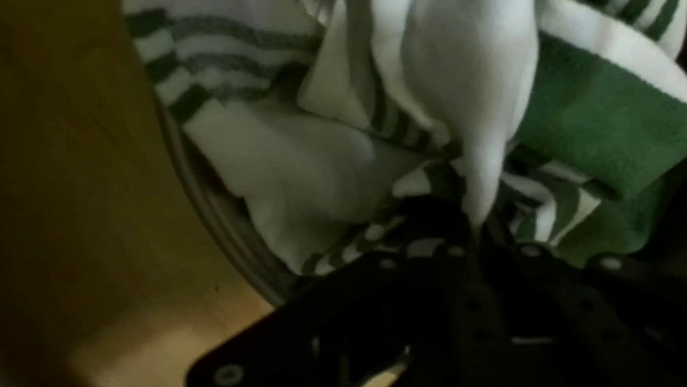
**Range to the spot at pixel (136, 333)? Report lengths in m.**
0.330

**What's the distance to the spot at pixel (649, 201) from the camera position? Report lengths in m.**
0.181

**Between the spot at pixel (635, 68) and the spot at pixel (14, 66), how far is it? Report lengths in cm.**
29.9

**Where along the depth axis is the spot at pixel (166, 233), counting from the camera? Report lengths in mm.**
299

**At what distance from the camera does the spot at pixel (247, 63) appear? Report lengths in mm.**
152

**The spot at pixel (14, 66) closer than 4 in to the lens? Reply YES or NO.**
NO

